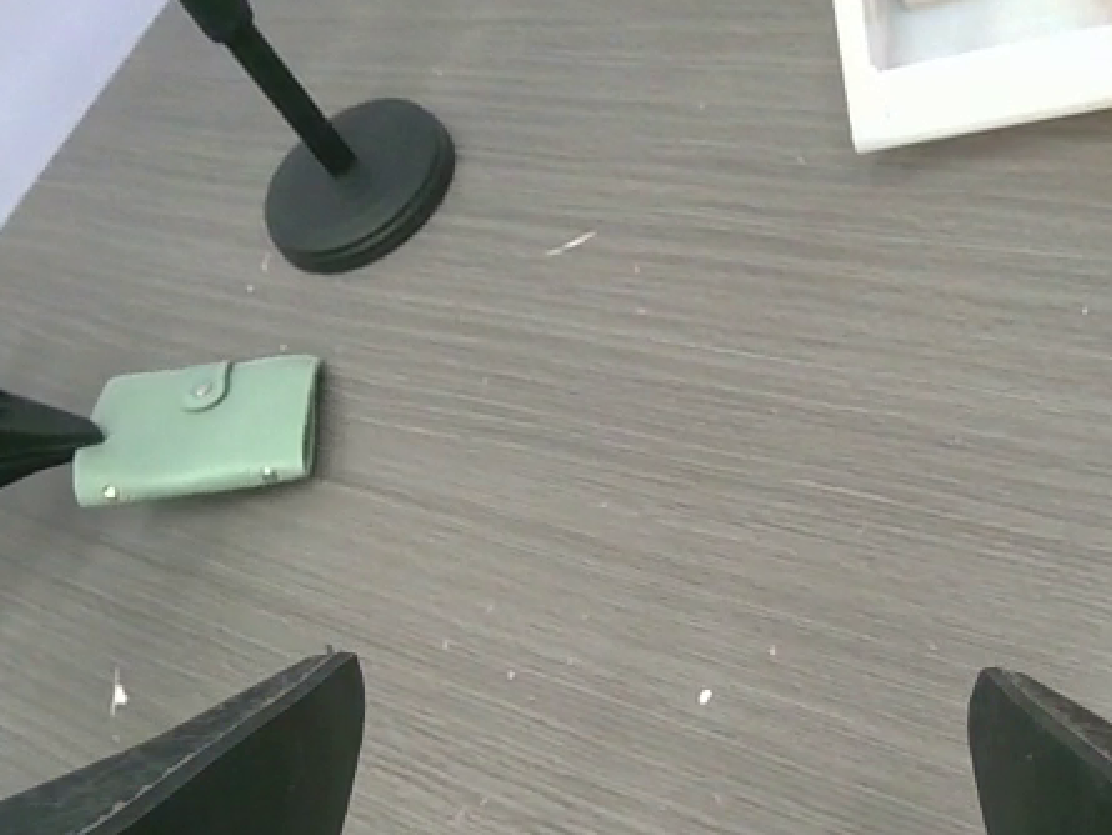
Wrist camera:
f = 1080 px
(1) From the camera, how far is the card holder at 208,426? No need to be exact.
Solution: 498 mm
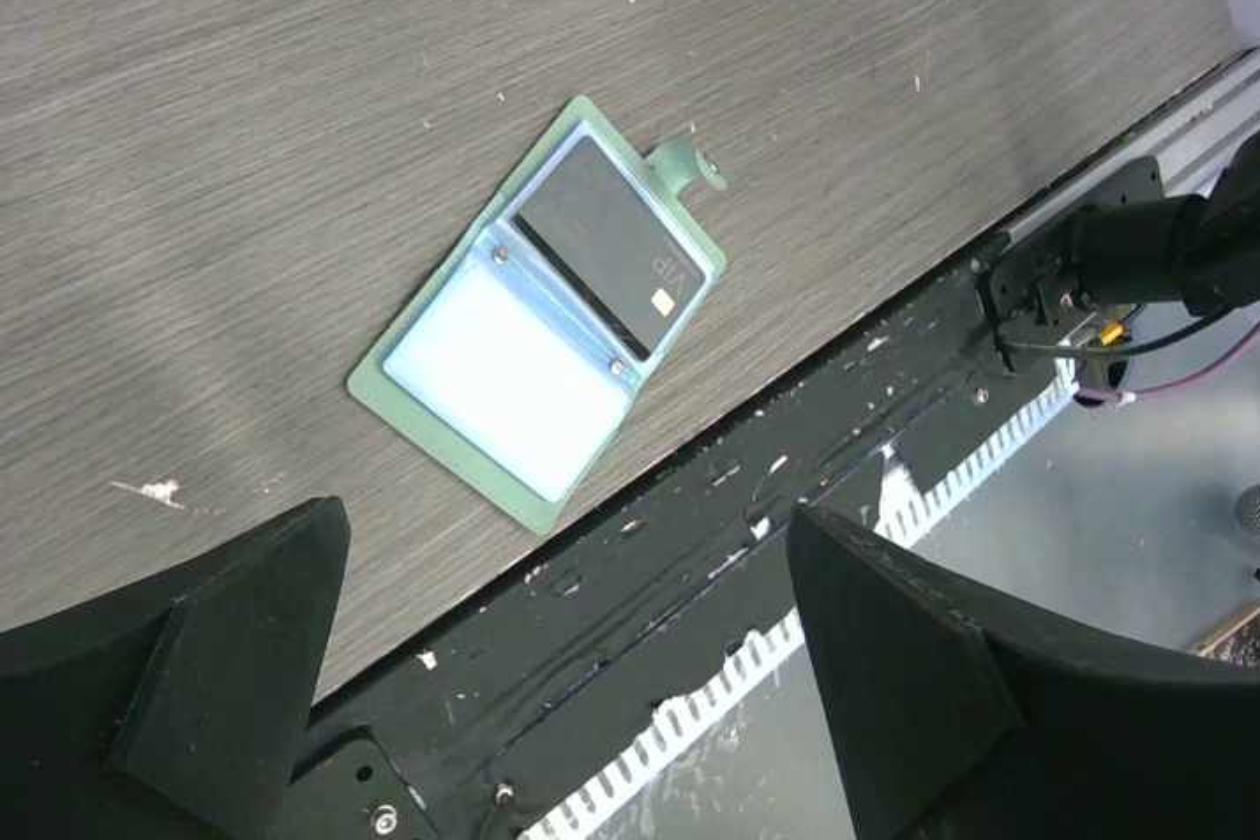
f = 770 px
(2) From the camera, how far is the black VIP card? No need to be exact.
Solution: 318 mm
